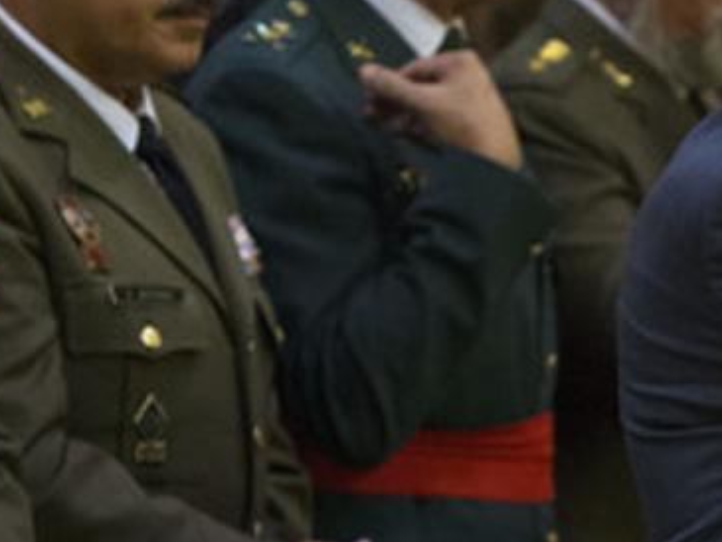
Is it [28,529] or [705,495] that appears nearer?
[705,495]

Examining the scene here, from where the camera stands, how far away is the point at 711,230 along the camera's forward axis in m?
5.11

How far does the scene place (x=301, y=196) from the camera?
7.45 metres

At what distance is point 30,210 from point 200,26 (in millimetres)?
435

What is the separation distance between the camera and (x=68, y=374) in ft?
22.2

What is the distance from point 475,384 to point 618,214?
58 cm

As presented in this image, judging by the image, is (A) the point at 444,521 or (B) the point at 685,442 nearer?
(B) the point at 685,442

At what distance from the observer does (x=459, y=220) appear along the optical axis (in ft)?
23.6

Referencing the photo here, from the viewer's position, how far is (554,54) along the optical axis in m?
8.12

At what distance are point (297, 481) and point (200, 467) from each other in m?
0.32

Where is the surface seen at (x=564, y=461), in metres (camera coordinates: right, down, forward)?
(0.22, 0.21, 7.96)

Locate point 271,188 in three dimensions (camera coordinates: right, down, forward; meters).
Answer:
(-0.09, -0.08, 7.48)

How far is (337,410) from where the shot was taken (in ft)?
23.8

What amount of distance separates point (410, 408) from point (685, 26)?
1154mm

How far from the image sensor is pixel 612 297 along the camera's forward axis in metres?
7.79

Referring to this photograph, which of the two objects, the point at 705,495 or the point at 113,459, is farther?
the point at 113,459

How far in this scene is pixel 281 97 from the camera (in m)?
7.46

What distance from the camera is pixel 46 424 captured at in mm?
6610

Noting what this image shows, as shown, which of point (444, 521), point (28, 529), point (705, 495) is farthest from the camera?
point (444, 521)

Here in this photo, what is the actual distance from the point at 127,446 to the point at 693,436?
1682 millimetres

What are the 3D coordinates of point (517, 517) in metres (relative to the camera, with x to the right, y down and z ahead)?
(0.16, 0.26, 7.58)

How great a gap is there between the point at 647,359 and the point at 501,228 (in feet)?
6.40

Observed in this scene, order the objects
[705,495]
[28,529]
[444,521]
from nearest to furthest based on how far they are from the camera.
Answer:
[705,495]
[28,529]
[444,521]
